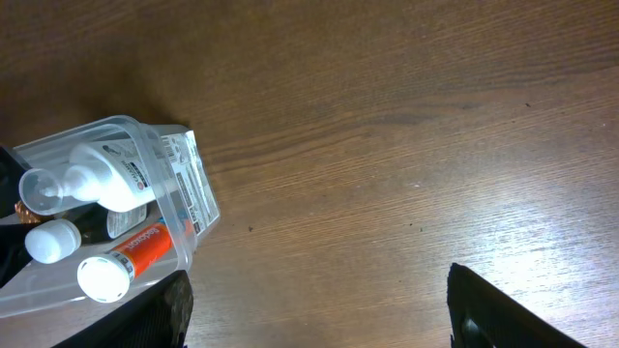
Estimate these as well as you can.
- Which way is the white cap at <54, 238> from the fingertips, left or right, and how far? Round it.
- 19 centimeters left
- How far forward of the tool tip is the white cap at <54, 238>, along the tool axis? Round it.
- 12 centimeters
